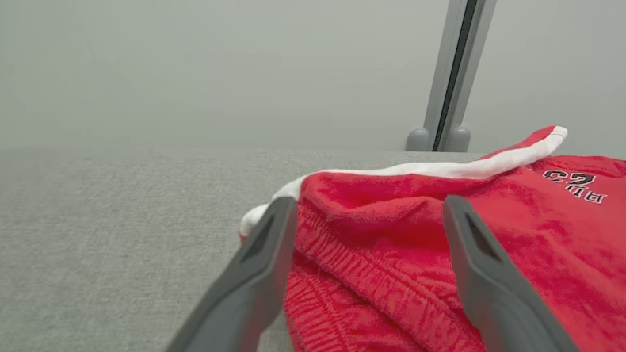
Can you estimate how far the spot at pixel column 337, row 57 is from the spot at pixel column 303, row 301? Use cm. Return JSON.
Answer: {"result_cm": 53.0}
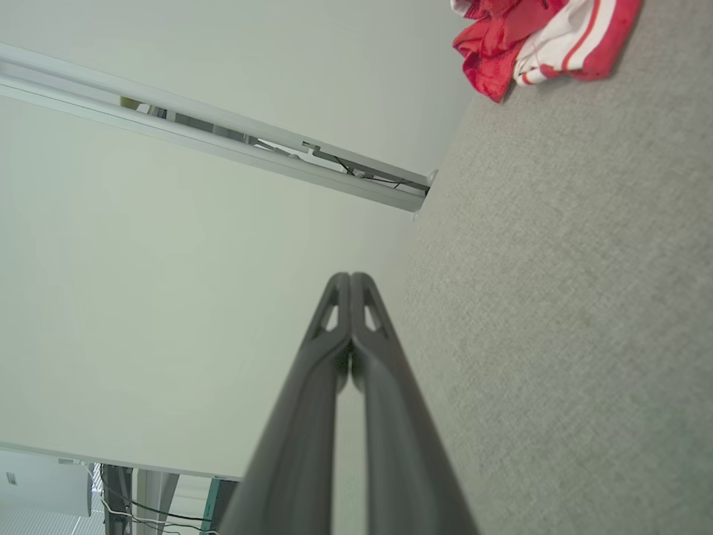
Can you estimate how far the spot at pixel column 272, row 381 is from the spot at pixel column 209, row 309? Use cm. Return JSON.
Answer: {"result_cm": 27.0}
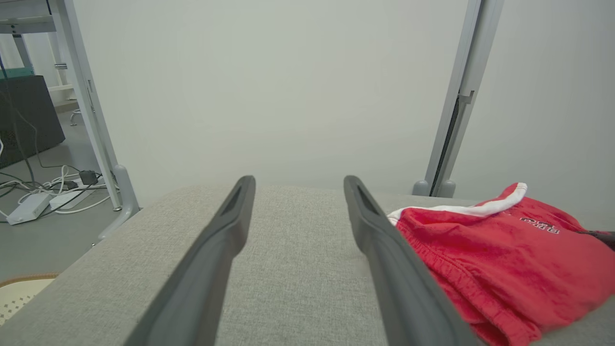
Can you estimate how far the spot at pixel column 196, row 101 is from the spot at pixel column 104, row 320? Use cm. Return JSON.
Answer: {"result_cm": 65.5}
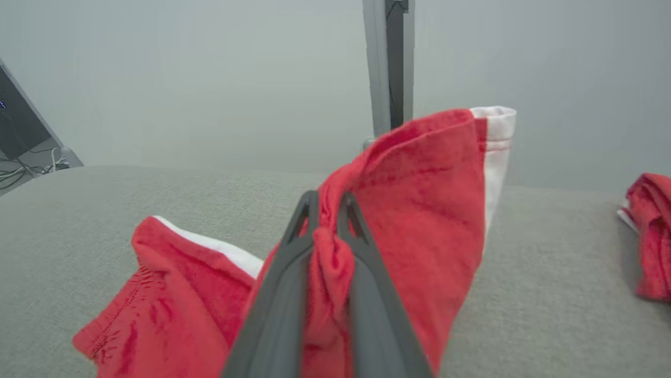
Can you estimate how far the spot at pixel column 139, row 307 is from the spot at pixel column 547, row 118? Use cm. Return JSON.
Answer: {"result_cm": 66.3}
